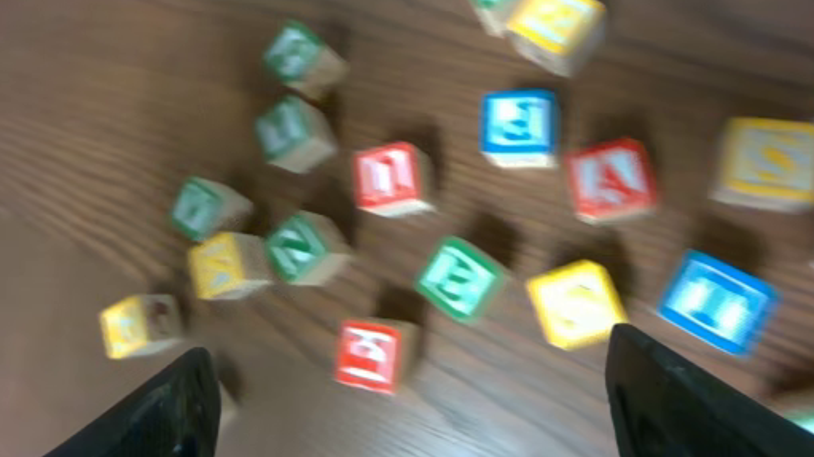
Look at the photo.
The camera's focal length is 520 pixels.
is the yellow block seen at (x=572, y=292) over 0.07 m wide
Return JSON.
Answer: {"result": false}
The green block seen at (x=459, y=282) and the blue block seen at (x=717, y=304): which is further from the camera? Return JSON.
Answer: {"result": "green block"}
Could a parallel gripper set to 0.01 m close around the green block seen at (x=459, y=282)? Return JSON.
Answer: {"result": false}
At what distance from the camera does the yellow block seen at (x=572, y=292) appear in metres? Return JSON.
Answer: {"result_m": 0.219}
